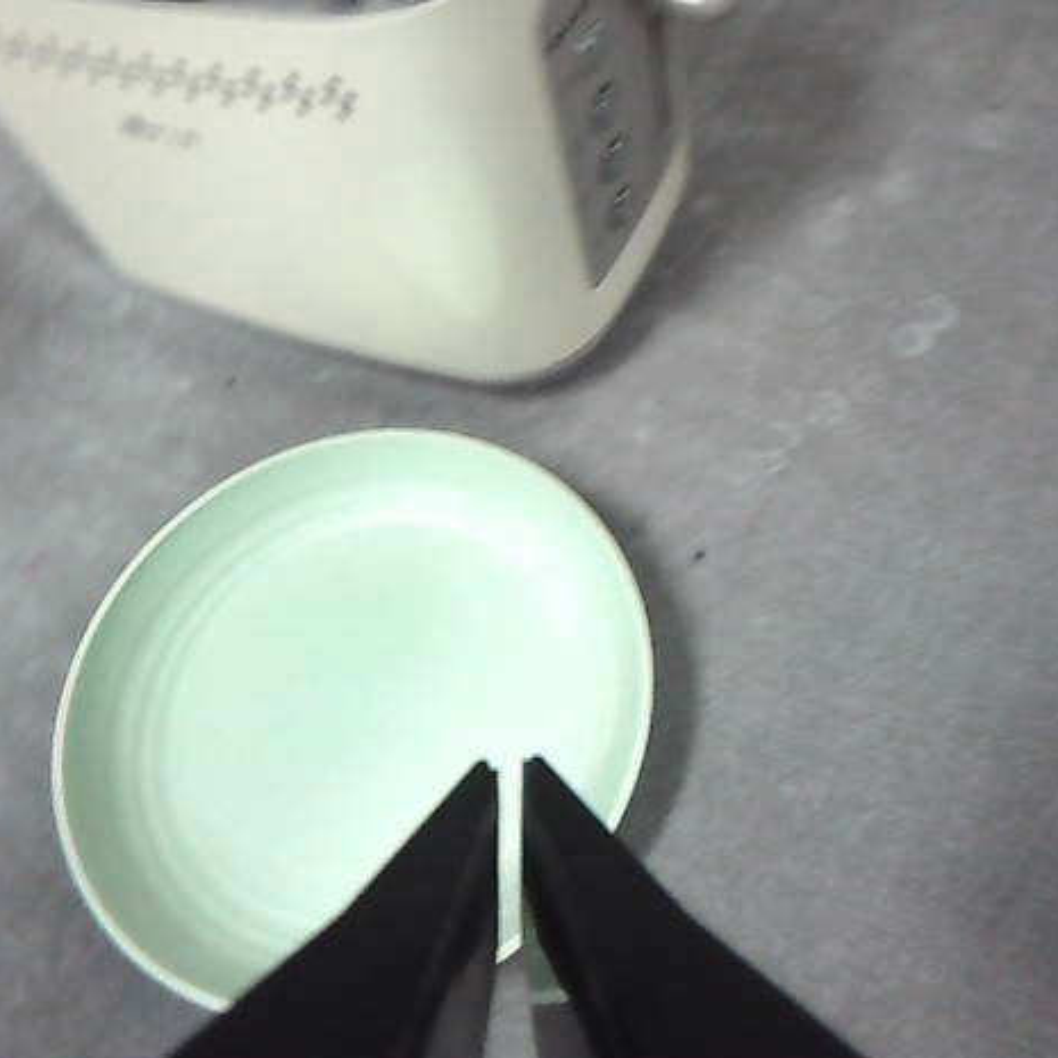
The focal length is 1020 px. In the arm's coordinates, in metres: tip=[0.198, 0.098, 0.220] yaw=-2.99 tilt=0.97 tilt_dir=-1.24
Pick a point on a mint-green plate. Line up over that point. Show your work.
Mint-green plate: pixel (353, 692)
Where the gripper would land: (681, 1035)
Error right in the picture ~ -0.101 m
Error up in the picture ~ 0.106 m
Picture right, in the arm's axes = (cos(yaw), sin(yaw)) = (cos(-2.99), sin(-2.99)) = (-0.989, -0.151)
Picture up, in the arm's axes = (-sin(yaw), cos(yaw)) = (0.151, -0.989)
Move = error right * picture right + error up * picture up = -0.101 * (-0.989, -0.151) + 0.106 * (0.151, -0.989) = (0.116, -0.090) m
Goal = tip + move = (0.198, 0.098) + (0.116, -0.090) = (0.314, 0.008) m
Distance to move = sqrt(0.116**2 + (-0.090)**2) = 0.147 m
Lined up before the move (within 0.02 m)? 0.147 >= 0.02, so no
